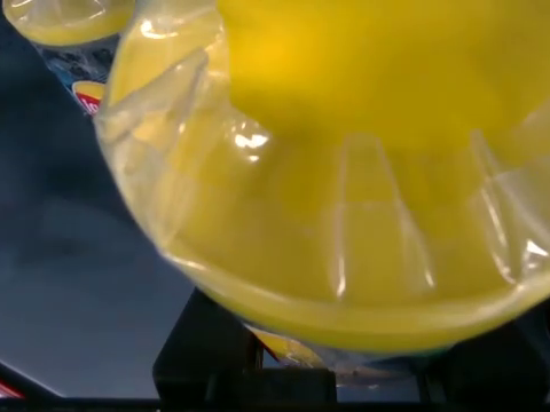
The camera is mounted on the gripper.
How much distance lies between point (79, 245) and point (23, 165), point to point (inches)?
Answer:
4.9 in
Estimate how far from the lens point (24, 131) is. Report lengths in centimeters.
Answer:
40.9 cm
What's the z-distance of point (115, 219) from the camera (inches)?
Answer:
13.2 in
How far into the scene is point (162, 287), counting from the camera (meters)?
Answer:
0.294 m
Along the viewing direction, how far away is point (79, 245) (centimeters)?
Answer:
32.3 cm
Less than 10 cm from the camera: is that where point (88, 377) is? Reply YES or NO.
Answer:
NO
